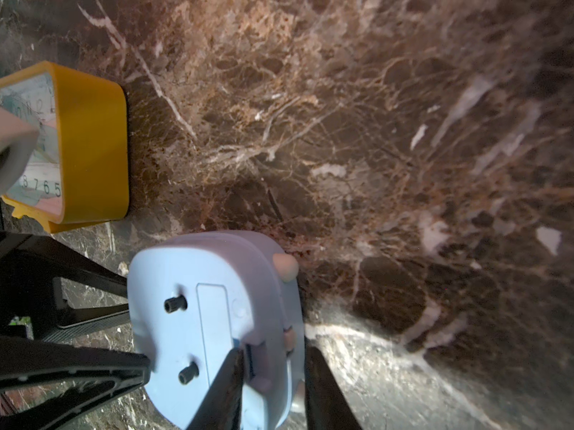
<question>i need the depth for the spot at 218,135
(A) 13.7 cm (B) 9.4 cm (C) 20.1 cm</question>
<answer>(A) 13.7 cm</answer>
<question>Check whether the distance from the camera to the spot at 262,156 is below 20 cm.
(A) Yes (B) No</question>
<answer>(A) Yes</answer>
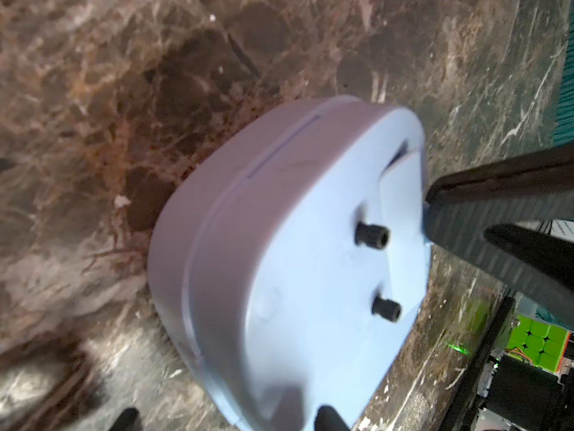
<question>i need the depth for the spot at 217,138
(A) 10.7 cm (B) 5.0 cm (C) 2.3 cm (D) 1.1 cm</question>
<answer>(A) 10.7 cm</answer>
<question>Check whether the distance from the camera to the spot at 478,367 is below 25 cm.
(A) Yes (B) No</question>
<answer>(B) No</answer>
